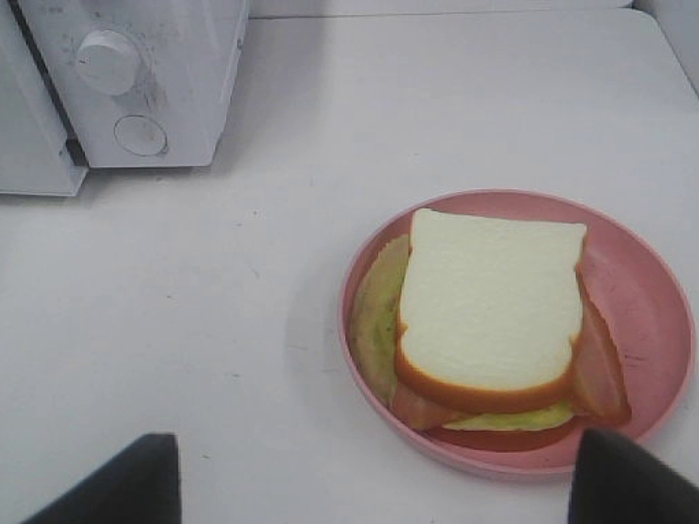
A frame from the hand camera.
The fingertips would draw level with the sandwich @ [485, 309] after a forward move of 10 inches.
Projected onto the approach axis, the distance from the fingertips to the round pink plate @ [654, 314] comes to 11 inches.
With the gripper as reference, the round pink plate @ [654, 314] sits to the right.
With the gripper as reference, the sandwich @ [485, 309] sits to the right.
